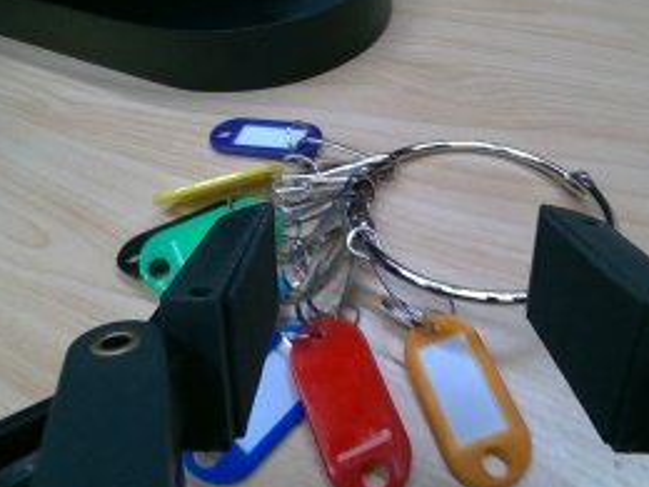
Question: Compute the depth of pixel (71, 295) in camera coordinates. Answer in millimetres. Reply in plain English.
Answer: The scene depth at pixel (71, 295) is 180 millimeters.

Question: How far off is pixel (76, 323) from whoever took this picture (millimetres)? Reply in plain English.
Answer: Looking through the camera, pixel (76, 323) is about 173 millimeters away.

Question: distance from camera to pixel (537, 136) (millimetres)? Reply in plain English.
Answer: Pixel (537, 136) is at a depth of 209 millimeters.

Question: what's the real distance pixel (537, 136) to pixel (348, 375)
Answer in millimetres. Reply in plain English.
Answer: The distance separating pixel (537, 136) and pixel (348, 375) is roughly 130 millimeters.

